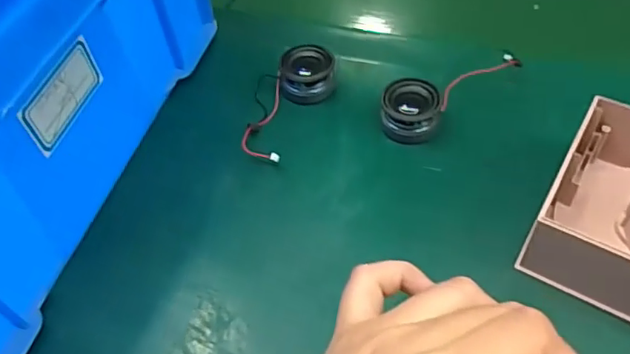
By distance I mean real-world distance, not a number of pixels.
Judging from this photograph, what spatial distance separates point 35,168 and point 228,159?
0.391ft

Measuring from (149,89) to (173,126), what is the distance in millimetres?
31

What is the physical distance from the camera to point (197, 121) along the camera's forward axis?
0.391 metres

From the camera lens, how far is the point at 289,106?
1.276 ft

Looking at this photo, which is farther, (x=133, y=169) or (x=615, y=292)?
(x=133, y=169)

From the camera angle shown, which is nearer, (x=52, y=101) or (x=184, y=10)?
(x=52, y=101)

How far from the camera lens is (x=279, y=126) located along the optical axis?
0.382 metres

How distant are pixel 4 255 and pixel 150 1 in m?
0.180

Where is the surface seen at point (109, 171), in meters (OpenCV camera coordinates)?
(-0.132, -0.004, 0.352)

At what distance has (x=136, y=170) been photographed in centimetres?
36.8

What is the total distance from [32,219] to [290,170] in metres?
0.152

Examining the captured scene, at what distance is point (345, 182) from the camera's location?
345 millimetres

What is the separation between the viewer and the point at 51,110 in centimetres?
28.8

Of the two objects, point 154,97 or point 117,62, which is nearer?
point 117,62

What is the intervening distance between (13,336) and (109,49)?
169 mm

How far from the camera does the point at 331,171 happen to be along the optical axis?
352 millimetres

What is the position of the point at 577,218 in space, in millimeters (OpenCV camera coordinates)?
(149, 23, 316)

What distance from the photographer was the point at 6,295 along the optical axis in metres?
0.282

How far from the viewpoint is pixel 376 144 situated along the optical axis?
36.5 cm

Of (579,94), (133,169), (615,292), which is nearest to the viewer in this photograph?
(615,292)

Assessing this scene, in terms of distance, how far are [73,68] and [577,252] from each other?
290mm

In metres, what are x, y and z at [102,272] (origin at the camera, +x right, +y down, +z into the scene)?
(-0.125, 0.056, 0.325)

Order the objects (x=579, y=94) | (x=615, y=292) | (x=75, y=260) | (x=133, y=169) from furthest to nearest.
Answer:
(x=579, y=94)
(x=133, y=169)
(x=75, y=260)
(x=615, y=292)
